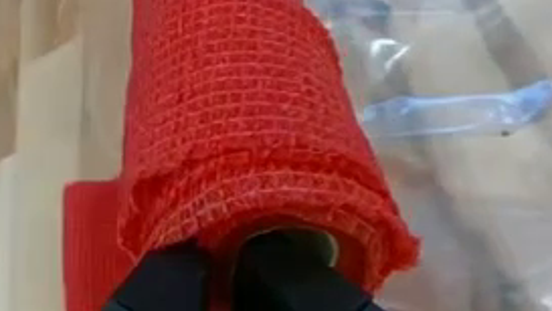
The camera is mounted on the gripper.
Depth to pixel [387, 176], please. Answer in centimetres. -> 22.2
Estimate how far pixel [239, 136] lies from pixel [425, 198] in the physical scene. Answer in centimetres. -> 12.5
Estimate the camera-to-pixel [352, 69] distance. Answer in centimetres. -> 24.8
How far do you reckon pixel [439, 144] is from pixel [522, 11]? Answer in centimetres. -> 5.1
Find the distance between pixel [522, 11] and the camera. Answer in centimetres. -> 22.8
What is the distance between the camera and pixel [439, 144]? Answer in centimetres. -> 22.1
